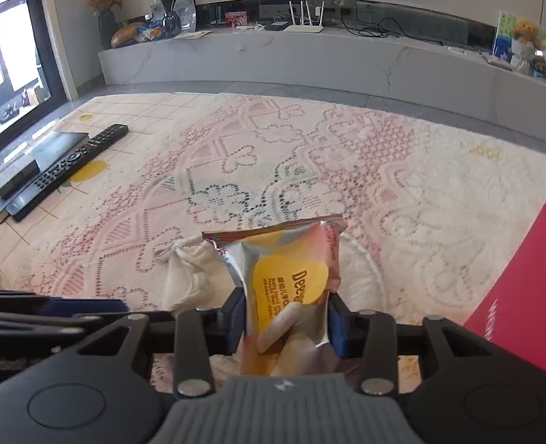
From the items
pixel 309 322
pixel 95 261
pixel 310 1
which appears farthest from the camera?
pixel 310 1

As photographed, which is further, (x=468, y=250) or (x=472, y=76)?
(x=472, y=76)

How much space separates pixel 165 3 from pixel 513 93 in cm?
201.4

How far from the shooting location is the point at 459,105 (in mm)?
1262

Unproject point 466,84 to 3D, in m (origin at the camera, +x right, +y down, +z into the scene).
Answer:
(0.909, -0.658, 1.178)

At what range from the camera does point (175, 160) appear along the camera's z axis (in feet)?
1.156

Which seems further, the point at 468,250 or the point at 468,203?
the point at 468,203

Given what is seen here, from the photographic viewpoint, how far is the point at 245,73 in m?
1.624

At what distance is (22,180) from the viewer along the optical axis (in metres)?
0.353

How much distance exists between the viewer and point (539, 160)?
31.9cm

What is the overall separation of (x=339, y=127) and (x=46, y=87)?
2.585m

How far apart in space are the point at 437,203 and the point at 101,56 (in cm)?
248.5

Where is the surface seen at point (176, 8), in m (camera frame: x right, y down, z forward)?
(-0.640, -1.374, 1.608)

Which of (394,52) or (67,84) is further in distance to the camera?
(67,84)

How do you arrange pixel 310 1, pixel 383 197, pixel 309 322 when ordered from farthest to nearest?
pixel 310 1, pixel 383 197, pixel 309 322

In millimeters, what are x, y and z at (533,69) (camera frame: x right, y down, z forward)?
(1293, -770, 1013)

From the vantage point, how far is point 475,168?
0.307m

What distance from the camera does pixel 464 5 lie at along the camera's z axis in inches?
42.50

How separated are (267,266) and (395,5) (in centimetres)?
172.6

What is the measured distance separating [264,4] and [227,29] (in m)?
0.265

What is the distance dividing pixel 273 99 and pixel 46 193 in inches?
14.28

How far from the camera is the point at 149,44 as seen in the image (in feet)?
5.553

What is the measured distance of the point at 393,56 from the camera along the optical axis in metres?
1.260
